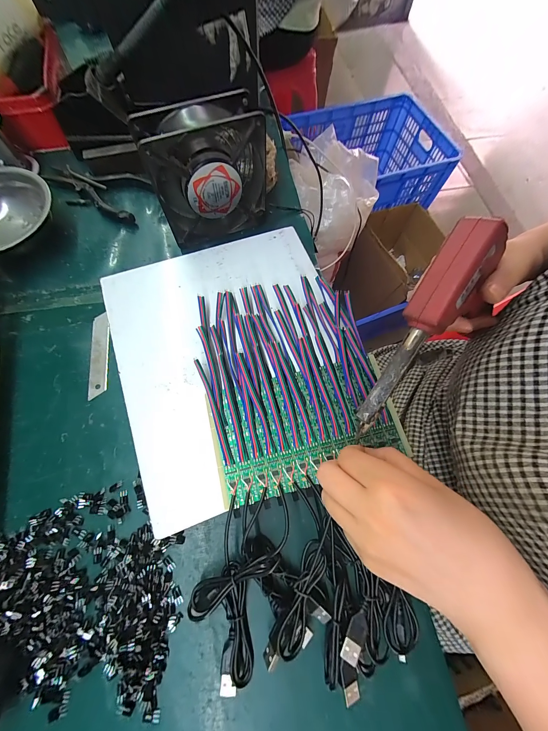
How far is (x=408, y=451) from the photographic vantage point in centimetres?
22.8

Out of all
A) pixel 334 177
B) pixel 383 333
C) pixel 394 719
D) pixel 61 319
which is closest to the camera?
pixel 394 719

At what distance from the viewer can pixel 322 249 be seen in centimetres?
63.2

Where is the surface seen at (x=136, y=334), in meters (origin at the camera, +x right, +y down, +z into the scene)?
(-0.136, -0.031, 0.256)

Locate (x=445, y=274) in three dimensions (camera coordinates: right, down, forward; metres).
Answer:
(0.120, -0.064, 0.183)

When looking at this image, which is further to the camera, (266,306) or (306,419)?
(266,306)

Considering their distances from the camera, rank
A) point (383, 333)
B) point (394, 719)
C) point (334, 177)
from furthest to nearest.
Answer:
point (383, 333) > point (334, 177) > point (394, 719)

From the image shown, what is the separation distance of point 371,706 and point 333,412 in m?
0.22

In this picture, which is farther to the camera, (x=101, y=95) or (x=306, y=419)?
(x=101, y=95)

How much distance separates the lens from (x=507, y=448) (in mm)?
172

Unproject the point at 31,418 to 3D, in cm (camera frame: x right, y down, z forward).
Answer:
(-24.2, 5.3, 25.7)

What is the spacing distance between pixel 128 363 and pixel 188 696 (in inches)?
10.54

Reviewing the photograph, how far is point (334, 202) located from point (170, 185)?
0.40 meters

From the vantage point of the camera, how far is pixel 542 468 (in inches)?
5.91

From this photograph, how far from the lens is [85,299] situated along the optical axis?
11.86 inches

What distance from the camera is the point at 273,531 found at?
0.769ft

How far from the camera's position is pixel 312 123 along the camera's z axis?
1.04m

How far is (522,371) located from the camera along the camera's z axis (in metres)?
0.18

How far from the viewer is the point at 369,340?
1.06 meters

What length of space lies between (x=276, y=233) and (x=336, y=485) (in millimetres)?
268

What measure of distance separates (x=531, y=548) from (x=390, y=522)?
0.09 metres

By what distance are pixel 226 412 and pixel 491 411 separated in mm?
207
